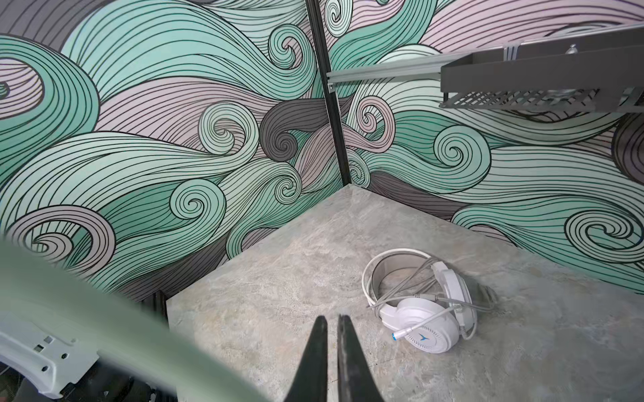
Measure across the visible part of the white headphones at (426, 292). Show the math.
Physical size ≈ 14.9 cm
Edge pixels: (390, 329), (451, 269)
Size in the image = √((451 − 390)² + (329 − 269)²) = 86 px
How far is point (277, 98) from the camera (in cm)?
73.5
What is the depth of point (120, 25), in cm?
48.6
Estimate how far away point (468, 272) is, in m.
0.50
